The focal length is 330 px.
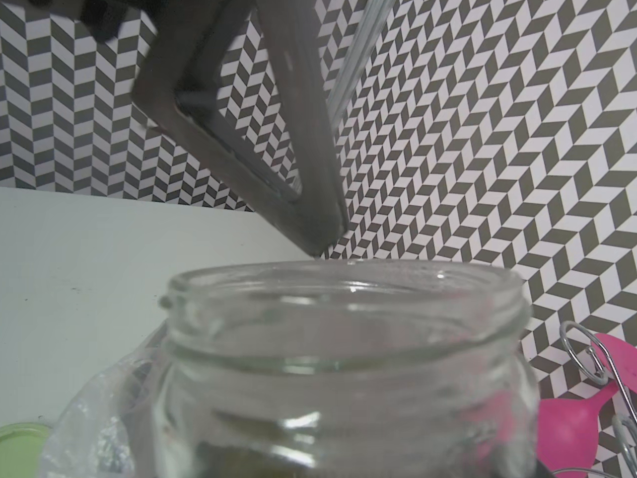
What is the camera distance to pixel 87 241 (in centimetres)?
52.7

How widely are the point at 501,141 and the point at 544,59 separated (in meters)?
0.094

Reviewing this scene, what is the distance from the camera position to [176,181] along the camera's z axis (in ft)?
2.222

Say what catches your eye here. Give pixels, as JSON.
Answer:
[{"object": "clear plastic liner", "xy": [76, 456]}]

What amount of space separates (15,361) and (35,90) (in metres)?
0.348

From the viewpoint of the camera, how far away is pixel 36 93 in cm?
48.3

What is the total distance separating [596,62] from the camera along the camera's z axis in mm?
383

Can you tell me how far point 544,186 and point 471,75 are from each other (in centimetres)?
18.7

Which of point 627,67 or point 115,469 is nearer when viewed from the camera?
point 115,469

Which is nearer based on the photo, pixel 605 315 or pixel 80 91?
pixel 605 315

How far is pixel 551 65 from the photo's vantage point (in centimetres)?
41.7

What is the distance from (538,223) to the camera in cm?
40.4

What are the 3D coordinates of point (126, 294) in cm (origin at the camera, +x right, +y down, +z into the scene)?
(-28.7, 7.8, 48.9)

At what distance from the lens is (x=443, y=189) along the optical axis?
0.508 m

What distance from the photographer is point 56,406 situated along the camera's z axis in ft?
1.139

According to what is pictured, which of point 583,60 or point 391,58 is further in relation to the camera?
point 391,58

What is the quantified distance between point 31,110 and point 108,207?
0.168m

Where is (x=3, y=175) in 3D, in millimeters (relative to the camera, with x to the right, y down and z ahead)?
(-493, -91, 524)
